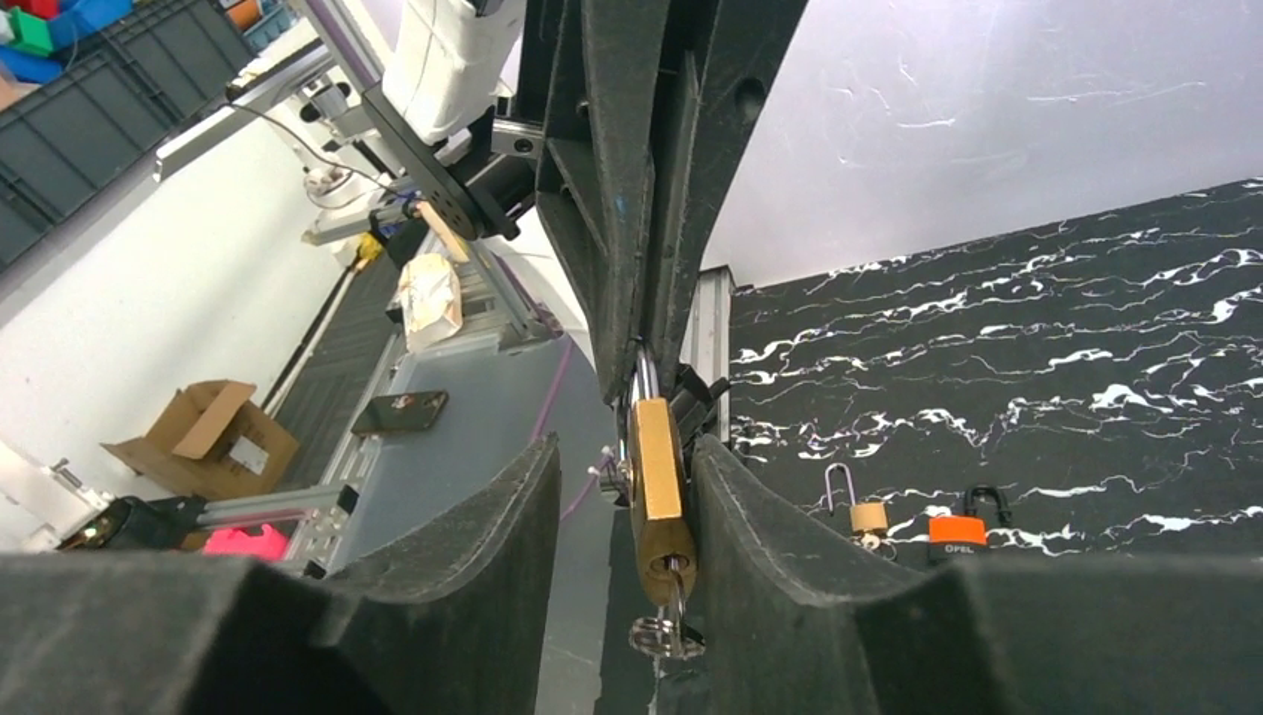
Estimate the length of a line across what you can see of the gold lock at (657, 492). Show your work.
Actual size: about 4.2 cm
Edge pixels: (646, 399), (671, 598)
Size in the image = sqrt((671 - 646)^2 + (598 - 399)^2) = 201 px
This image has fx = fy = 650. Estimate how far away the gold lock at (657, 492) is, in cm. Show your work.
Distance = focal length * actual size / size in the image = 650 * 4.2 / 201 = 13.6 cm
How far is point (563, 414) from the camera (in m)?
0.817
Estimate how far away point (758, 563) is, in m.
0.076
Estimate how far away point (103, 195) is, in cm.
204.0
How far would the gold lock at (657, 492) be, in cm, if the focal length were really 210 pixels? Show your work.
Distance = focal length * actual size / size in the image = 210 * 4.2 / 201 = 4.4 cm
